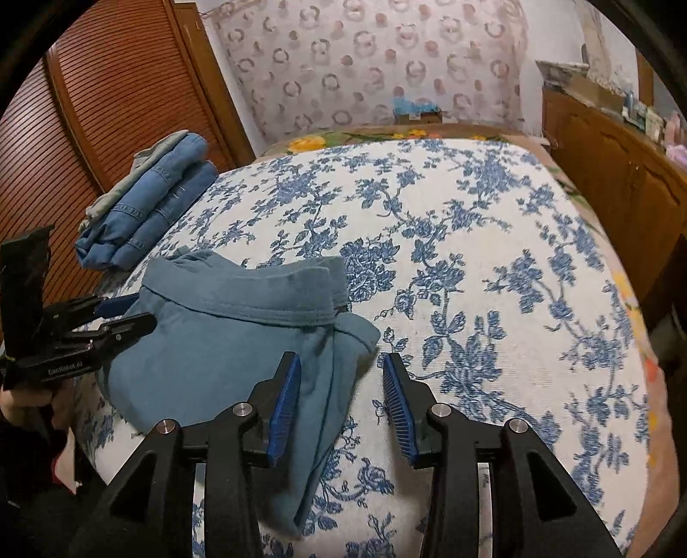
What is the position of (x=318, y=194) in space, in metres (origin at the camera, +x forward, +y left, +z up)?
(0.277, 0.019, 0.113)

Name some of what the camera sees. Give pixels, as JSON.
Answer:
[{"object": "wooden wardrobe door", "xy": [86, 107]}]

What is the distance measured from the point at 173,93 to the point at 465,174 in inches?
49.59

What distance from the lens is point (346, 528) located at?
0.298 feet

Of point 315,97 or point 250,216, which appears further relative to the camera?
point 315,97

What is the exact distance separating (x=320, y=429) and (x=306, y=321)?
0.191ft

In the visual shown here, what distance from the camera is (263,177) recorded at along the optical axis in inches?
14.00

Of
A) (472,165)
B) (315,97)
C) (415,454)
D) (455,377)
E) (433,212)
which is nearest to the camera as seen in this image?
(415,454)

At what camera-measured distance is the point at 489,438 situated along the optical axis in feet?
0.217

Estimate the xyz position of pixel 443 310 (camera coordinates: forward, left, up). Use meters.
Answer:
(0.152, -0.063, -0.007)

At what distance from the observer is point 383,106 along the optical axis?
161.0 centimetres

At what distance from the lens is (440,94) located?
1.412m

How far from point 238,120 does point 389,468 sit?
8.099 feet

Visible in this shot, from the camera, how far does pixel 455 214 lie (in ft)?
0.668

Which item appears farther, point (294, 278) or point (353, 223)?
point (353, 223)

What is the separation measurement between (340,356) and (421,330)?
0.049 m

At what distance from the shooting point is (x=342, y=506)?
9.9 centimetres

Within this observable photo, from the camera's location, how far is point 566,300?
12.9 cm
